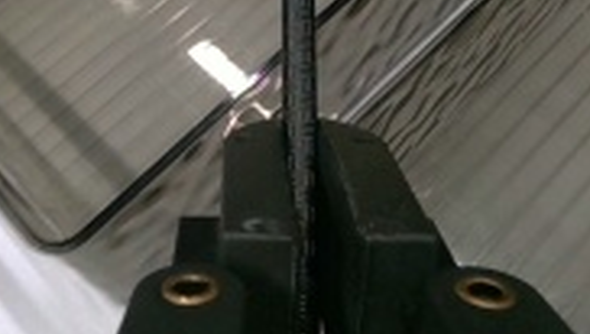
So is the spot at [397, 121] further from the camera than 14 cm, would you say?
yep
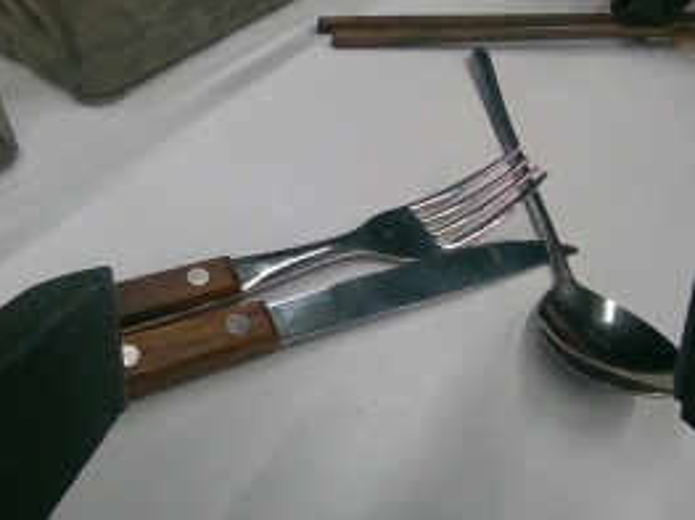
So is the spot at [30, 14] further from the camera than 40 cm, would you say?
nope
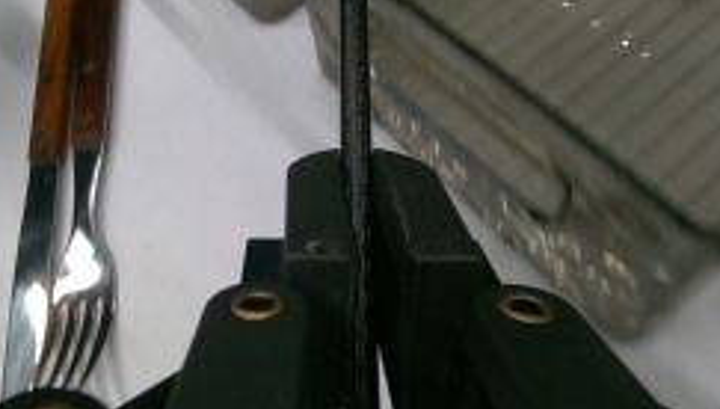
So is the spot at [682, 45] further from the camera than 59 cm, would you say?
nope
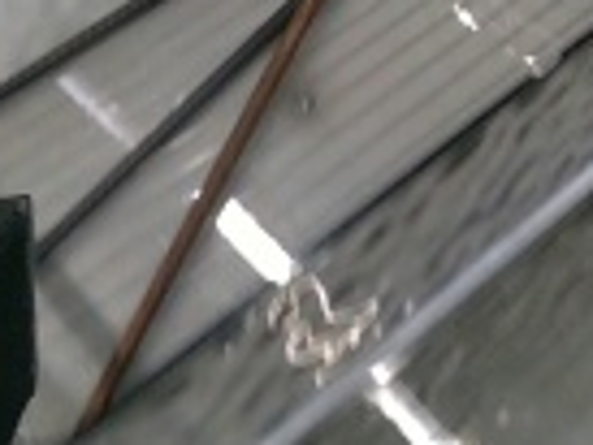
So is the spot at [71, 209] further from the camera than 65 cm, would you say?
nope
